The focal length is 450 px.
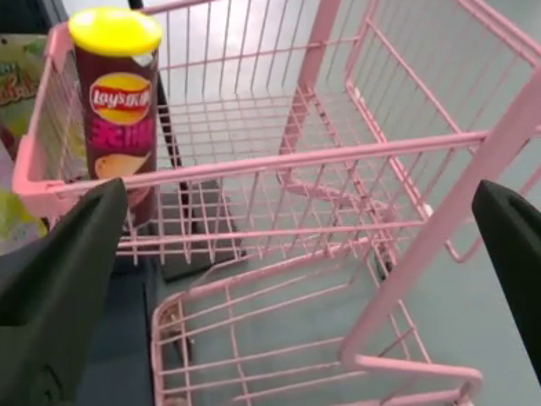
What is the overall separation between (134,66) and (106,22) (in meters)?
0.038

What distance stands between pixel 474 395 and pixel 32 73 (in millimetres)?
958

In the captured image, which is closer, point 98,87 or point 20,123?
point 98,87

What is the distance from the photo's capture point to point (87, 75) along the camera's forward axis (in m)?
0.346

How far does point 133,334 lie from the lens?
3.004 ft

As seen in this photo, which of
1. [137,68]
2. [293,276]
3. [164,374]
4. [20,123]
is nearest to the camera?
[137,68]

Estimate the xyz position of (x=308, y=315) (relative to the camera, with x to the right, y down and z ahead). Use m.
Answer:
(0.087, 0.265, 1.070)

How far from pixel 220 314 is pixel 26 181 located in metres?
0.753

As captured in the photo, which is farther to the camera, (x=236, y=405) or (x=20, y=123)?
(x=236, y=405)

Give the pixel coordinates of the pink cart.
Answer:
(417, 272)

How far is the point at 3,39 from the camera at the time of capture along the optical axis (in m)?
0.593

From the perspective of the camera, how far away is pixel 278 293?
1.095m

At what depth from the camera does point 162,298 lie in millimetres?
1051

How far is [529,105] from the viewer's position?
33.3cm

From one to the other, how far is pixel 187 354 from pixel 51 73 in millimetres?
675

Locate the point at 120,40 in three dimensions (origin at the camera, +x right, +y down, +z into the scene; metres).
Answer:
(-0.111, -0.119, 0.333)

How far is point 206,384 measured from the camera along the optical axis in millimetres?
917

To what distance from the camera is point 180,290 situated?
3.508ft
